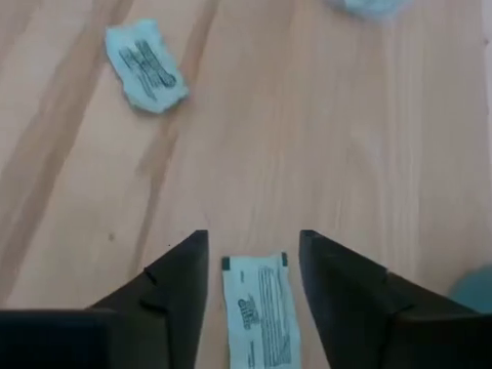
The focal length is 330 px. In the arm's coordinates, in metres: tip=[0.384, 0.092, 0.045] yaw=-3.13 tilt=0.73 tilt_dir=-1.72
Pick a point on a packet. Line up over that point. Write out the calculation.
Packet: pixel (259, 309)
Going straight down, the gripper lands at: (228, 262)
Gap right in the picture ≈ 0.014 m
Gap up in the picture ≈ -0.021 m
Picture right, in the arm's axes = (cos(yaw), sin(yaw)) = (cos(-3.13), sin(-3.13)) = (-1.000, -0.012)
Picture up, in the arm's axes = (-sin(yaw), cos(yaw)) = (0.012, -1.000)
Move = gap right * picture right + gap up * picture up = 0.014 * (-1.000, -0.012) + (-0.021) * (0.012, -1.000) = (-0.014, 0.021) m
New position = tip + move = (0.384, 0.092) + (-0.014, 0.021) = (0.370, 0.113) m
Distance to move = sqrt((-0.014)^2 + 0.021^2) = 0.025 m
Lined up before moving (within 0.02 m)? 0.025 >= 0.02, so no
